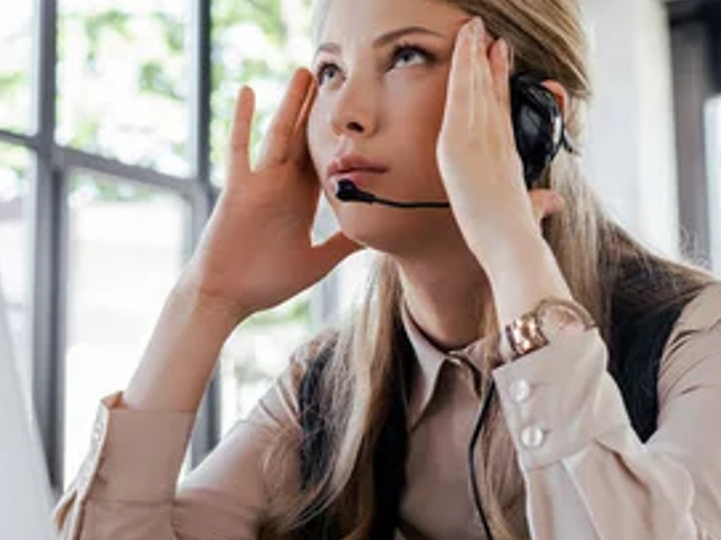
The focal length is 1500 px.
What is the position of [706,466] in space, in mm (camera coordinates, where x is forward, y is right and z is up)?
(1246, 290, -165)

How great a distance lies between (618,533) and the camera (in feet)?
3.56

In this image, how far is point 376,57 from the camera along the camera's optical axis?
156 cm

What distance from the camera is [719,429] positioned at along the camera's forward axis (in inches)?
50.9

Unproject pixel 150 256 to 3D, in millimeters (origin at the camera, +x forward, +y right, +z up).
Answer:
(4793, -669, 42)

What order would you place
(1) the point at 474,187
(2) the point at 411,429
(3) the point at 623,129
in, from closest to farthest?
(1) the point at 474,187 → (2) the point at 411,429 → (3) the point at 623,129

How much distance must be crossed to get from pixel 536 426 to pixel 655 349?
0.35 m

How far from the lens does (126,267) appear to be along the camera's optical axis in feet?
15.4

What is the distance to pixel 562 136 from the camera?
162 centimetres

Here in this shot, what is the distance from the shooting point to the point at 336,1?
5.42 ft

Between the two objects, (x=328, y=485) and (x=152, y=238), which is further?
(x=152, y=238)

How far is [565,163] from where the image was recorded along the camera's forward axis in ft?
5.56

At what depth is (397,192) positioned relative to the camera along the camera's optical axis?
1.53 metres

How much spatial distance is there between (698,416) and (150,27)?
381 centimetres

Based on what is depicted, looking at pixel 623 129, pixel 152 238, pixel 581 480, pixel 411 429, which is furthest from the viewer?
pixel 623 129

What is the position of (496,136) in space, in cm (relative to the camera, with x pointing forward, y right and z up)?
(139, 13, 12)

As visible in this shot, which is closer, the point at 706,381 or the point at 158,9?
the point at 706,381

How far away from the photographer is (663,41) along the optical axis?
616 centimetres

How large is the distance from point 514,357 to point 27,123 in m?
3.39

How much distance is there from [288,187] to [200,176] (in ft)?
10.8

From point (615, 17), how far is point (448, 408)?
15.3 ft

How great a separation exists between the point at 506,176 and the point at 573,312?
219 mm

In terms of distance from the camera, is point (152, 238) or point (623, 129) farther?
point (623, 129)
